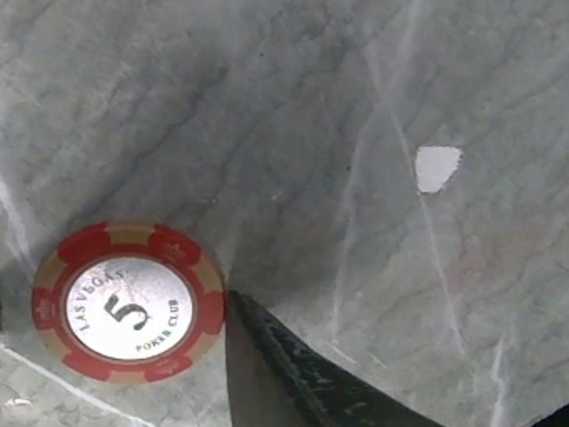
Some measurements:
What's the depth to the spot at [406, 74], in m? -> 0.134 m
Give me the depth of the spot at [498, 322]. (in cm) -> 16.6 cm
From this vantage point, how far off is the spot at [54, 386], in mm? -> 156 mm
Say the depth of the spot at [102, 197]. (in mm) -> 135 mm
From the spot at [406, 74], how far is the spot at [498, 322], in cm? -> 6.2 cm
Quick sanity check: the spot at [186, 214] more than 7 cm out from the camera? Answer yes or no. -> yes
